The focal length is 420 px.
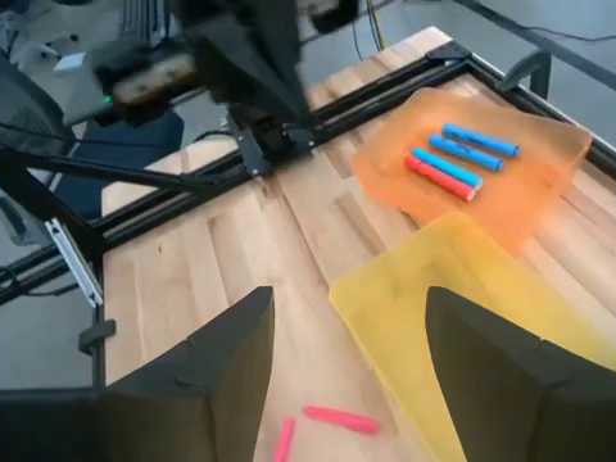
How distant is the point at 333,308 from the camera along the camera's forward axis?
1.755ft

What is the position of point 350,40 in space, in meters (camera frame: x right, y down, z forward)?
(0.277, -1.225, 2.657)

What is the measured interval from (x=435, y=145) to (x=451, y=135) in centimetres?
3.0

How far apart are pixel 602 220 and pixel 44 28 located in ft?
16.965

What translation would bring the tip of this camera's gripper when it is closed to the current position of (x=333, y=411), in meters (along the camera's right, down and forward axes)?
(0.015, 0.180, 0.345)

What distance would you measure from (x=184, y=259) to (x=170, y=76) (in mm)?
449

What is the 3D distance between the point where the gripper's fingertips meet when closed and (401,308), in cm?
41.7

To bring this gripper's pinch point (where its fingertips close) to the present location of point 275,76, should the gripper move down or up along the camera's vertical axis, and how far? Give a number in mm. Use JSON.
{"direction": "up", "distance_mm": 109}

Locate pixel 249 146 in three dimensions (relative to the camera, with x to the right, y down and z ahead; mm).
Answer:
(-105, -152, 750)

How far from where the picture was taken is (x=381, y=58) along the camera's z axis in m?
0.841

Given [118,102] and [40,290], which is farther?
[40,290]

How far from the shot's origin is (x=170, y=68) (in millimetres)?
258

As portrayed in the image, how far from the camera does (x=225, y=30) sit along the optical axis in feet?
0.788

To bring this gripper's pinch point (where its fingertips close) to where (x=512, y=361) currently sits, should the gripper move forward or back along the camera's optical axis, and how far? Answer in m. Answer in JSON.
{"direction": "back", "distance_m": 0.042}

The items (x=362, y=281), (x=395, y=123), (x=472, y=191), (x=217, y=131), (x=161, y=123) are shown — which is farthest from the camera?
(x=161, y=123)

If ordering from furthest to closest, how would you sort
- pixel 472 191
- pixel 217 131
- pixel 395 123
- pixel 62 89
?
pixel 62 89, pixel 217 131, pixel 395 123, pixel 472 191

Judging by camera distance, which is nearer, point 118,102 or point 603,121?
point 118,102

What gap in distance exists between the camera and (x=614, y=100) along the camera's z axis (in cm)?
170.9

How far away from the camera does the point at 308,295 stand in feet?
1.830

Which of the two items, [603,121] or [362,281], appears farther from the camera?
[603,121]

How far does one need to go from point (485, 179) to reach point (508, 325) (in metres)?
0.553

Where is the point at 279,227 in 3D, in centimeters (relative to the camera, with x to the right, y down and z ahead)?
(-4.5, -0.5, 64.9)

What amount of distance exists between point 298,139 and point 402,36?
2131 millimetres

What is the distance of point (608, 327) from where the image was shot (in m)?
0.424

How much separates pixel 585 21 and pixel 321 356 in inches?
96.11

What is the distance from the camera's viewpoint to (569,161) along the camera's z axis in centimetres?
52.7

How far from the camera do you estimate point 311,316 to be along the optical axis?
1.766ft
